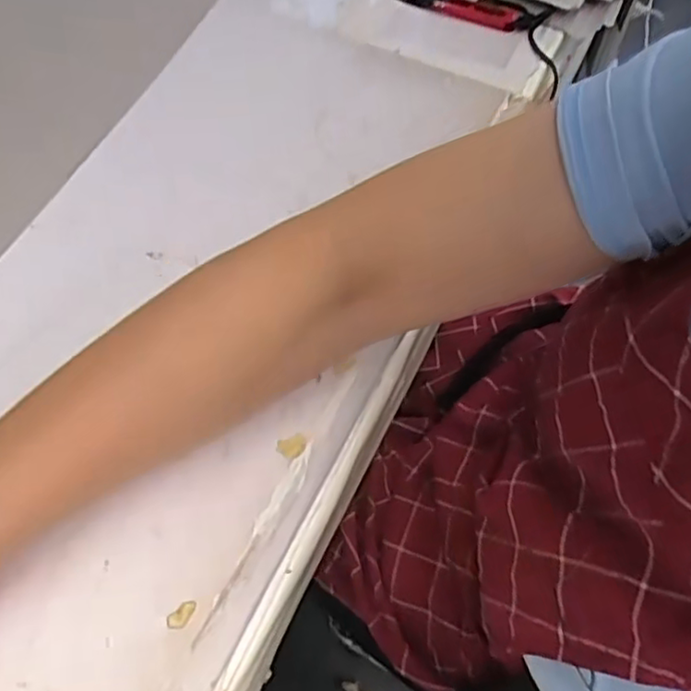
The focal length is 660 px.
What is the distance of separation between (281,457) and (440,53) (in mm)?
356

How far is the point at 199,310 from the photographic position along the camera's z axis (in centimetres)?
27.6

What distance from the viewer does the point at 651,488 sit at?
0.25 metres

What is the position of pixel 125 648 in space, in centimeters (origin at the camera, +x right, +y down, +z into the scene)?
(-9.7, 13.4, 28.8)

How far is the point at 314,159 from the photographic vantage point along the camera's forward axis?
43.3 centimetres

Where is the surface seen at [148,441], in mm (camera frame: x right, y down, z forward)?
(-80, 39, 271)

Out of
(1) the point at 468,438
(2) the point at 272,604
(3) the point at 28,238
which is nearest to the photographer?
(2) the point at 272,604

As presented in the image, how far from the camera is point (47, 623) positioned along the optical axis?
29.2 centimetres

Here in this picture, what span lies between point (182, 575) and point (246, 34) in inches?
14.57

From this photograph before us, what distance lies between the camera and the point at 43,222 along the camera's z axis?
16.03 inches

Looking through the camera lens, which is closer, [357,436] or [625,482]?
[625,482]

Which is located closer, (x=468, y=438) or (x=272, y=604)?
(x=272, y=604)

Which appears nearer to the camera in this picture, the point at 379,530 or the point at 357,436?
the point at 357,436

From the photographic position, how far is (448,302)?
29.8 cm

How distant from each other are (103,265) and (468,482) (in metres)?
0.29

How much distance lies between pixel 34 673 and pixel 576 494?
256 millimetres

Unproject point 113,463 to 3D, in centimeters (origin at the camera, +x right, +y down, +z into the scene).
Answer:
(-9.3, 4.8, 26.6)

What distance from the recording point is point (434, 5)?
1.793 feet

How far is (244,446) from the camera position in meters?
0.33

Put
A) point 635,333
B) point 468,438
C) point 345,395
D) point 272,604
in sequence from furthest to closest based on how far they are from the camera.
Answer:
point 468,438, point 345,395, point 272,604, point 635,333

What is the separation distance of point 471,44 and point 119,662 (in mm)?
482

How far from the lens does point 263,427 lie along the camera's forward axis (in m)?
0.34
